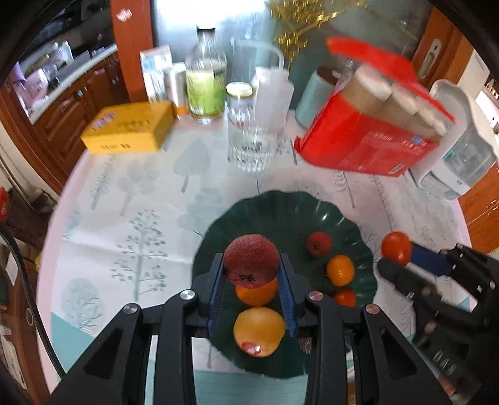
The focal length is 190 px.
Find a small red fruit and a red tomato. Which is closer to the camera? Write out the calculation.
Small red fruit: pixel (319, 244), depth ~ 22.4 cm
Red tomato: pixel (396, 248), depth ~ 11.0 cm
Comparison: 11.0 < 22.4
Answer: red tomato
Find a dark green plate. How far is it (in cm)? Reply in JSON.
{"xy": [291, 223], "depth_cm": 25.6}
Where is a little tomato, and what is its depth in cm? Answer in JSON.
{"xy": [345, 297], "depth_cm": 19.7}
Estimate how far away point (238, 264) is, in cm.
10.1
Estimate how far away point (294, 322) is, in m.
0.068
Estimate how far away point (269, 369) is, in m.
0.159
